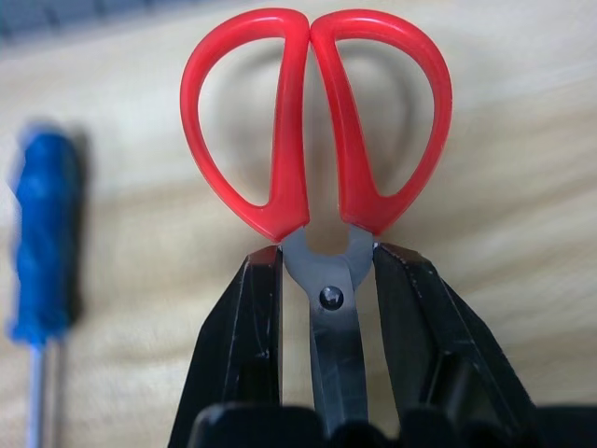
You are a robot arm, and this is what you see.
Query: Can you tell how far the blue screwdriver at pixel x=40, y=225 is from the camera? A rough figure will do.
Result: It's roughly 5 inches from the lens.
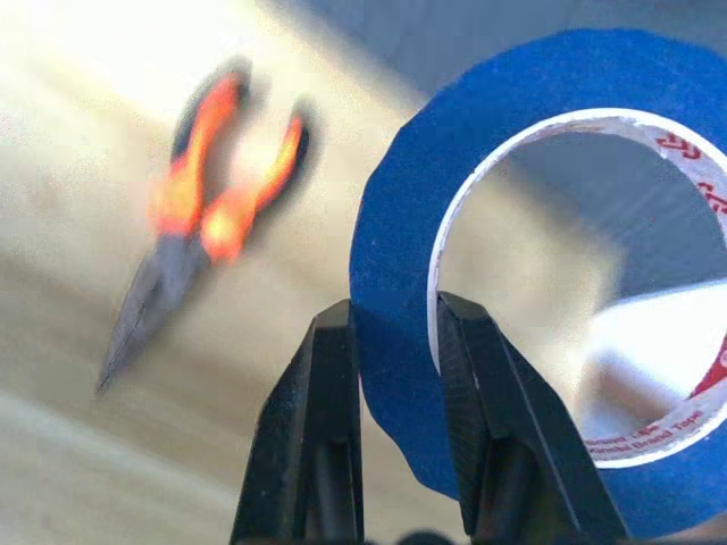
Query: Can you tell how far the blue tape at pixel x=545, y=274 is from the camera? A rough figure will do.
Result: It's roughly 11 inches from the lens.
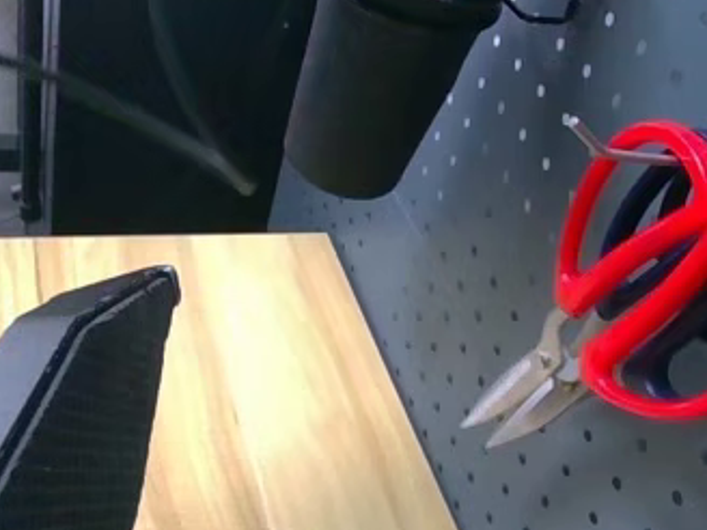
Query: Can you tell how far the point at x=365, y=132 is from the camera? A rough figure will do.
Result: It's roughly 15 inches from the lens.
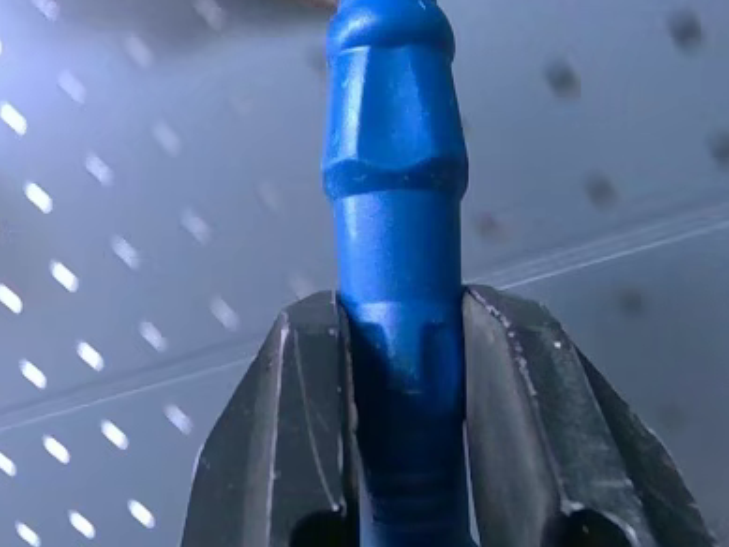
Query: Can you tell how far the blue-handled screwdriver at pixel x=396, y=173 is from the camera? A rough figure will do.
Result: It's roughly 4 inches from the lens.
